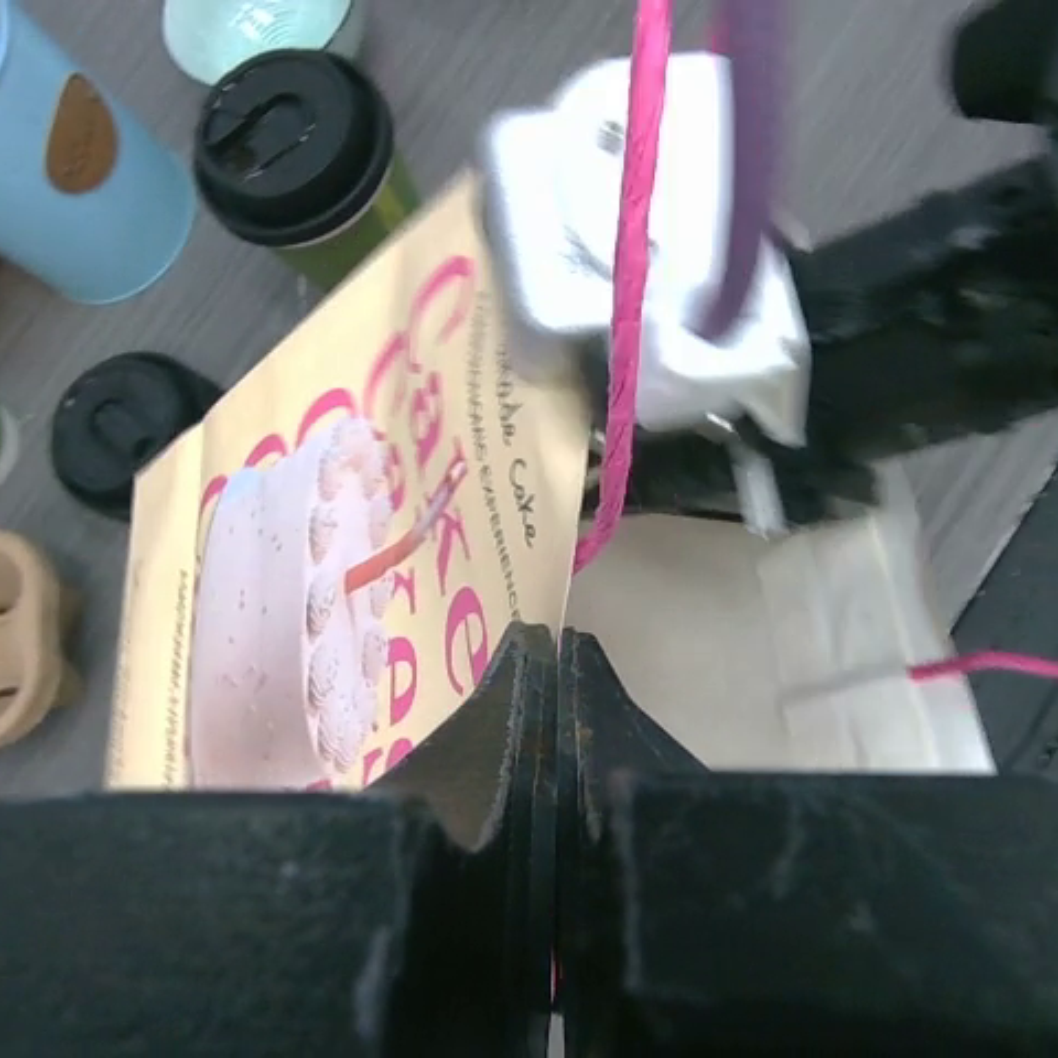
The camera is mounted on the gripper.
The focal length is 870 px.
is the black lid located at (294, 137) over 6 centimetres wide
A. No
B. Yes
B
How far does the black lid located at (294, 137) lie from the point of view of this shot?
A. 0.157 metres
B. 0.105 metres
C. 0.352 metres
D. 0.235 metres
C
